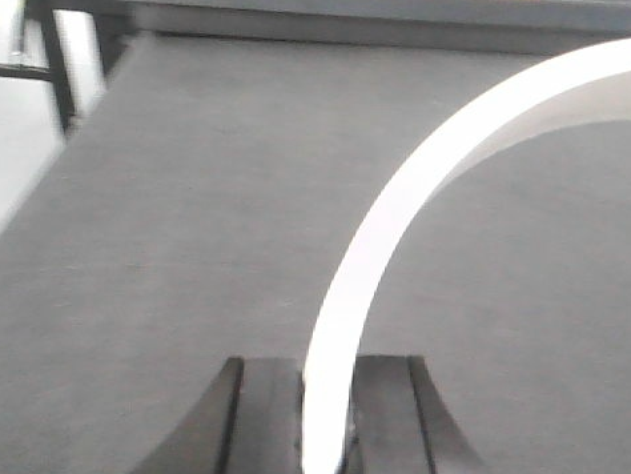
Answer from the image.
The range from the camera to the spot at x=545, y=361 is 47.4 cm.
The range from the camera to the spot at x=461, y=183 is 64.1 cm.
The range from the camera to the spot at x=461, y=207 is 62.5 cm.
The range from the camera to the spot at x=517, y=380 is 45.8 cm.
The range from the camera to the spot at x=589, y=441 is 42.2 cm.
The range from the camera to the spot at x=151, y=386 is 44.3 cm.
